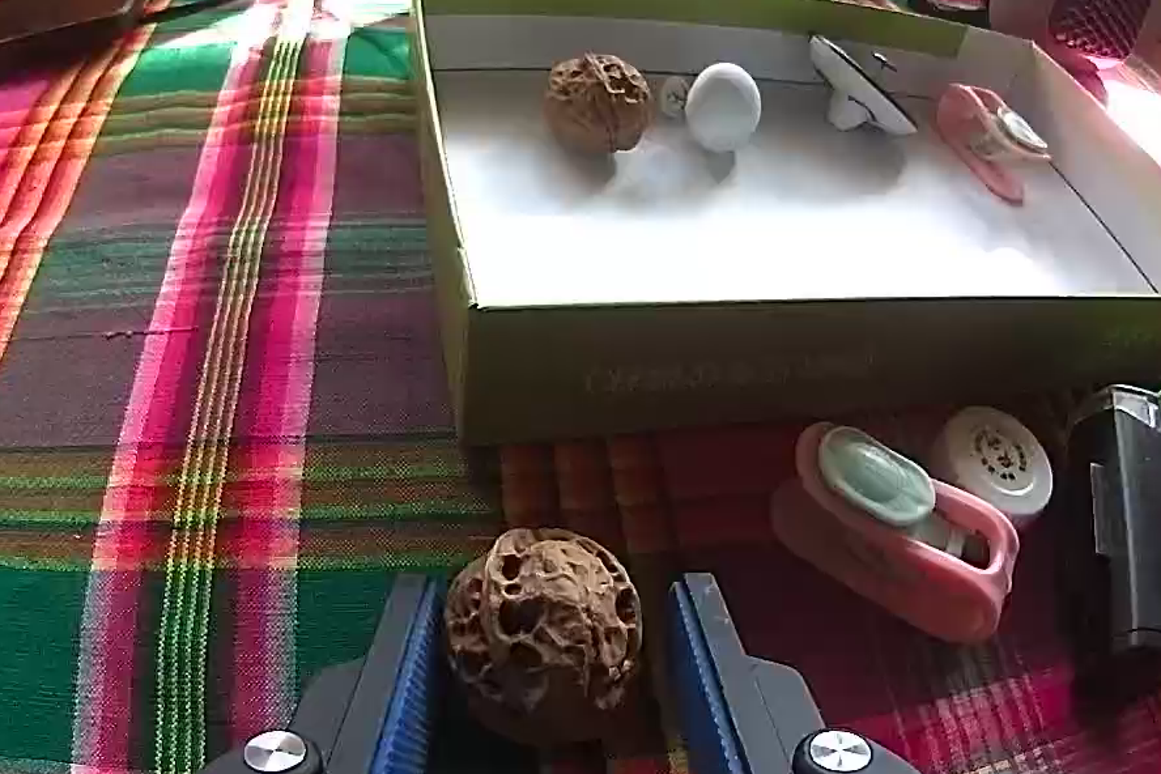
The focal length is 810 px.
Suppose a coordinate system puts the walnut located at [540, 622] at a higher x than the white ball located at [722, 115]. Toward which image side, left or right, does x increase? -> left
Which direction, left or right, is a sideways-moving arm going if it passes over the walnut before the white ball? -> right
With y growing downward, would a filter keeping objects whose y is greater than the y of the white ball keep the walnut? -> yes
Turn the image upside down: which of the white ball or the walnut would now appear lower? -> the white ball
